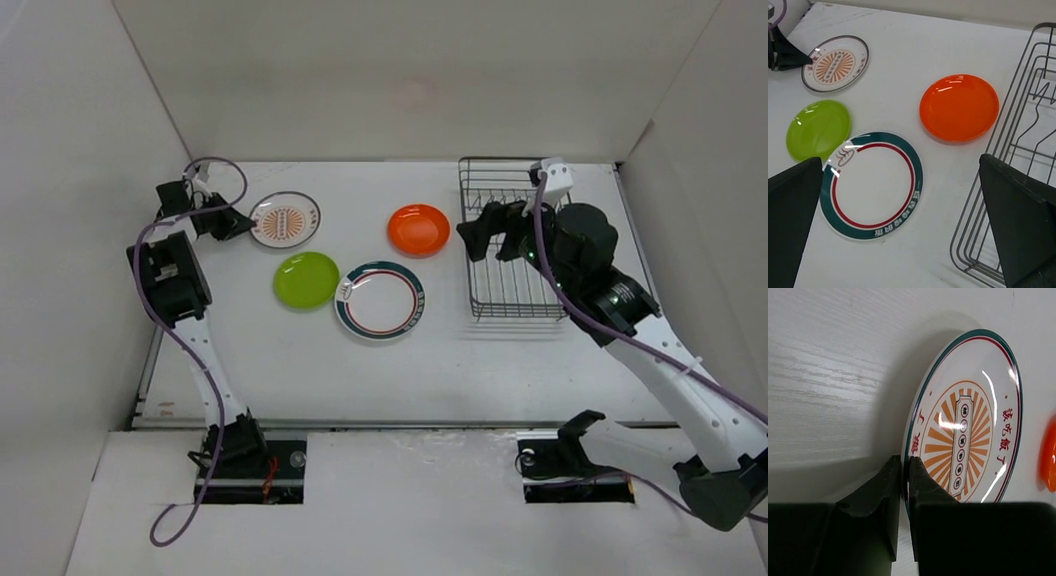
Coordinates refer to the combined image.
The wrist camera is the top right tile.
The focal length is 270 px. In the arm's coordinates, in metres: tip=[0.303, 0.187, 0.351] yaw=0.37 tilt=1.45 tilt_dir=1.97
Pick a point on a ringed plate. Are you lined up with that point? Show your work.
Ringed plate: at (875, 186)
Where the gripper would land if lowered straight down: (956, 248)
Gap right in the image: about -0.136 m
Gap up in the image: about 0.109 m
Image right, in the arm's axes = (cos(yaw), sin(yaw)) = (cos(0.37), sin(0.37)) = (0.932, 0.362)
Image up, in the arm's axes = (-sin(yaw), cos(yaw)) = (-0.362, 0.932)
Move = gap right * image right + gap up * image up = -0.136 * (0.932, 0.362) + 0.109 * (-0.362, 0.932) = (-0.166, 0.052) m
Target = tip + move = (0.303, 0.187) + (-0.166, 0.052) = (0.137, 0.239) m
Length of the move = sqrt((-0.166)^2 + 0.052^2) = 0.174 m
Lined up (within 0.02 m)? 0.174 >= 0.02, so no
